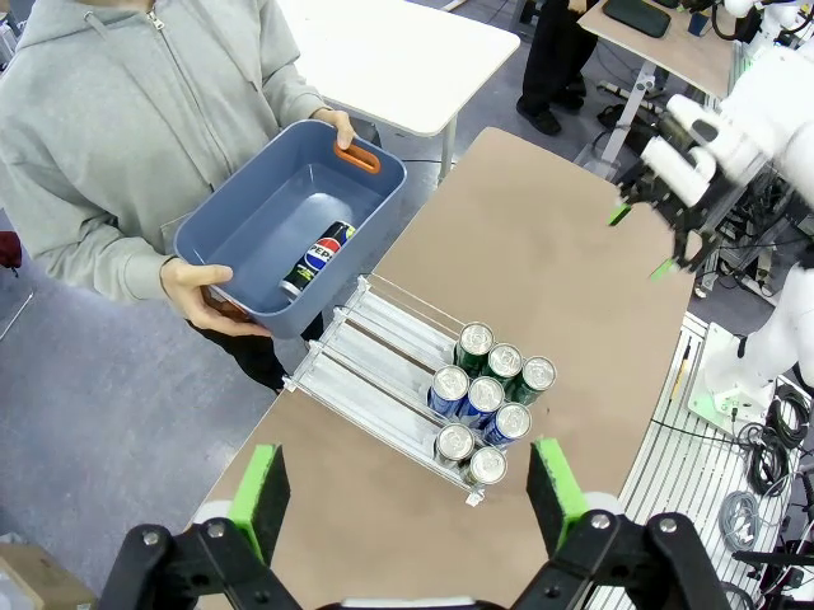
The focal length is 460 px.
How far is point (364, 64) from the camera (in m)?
1.164
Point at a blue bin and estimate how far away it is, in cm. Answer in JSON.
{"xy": [258, 223], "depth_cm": 64.1}
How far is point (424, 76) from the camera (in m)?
1.139
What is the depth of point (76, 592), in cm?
116.2
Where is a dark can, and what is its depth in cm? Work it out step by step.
Location: (335, 238)
Endpoints: (285, 292), (346, 224)
Size in pixels = √((346 − 285)² + (292 − 224)²) = 91 px
Actual size ≈ 12.7 cm
Depth = focal length × actual size ÷ size in pixels = 460 × 12.7 ÷ 91 = 64.2 cm
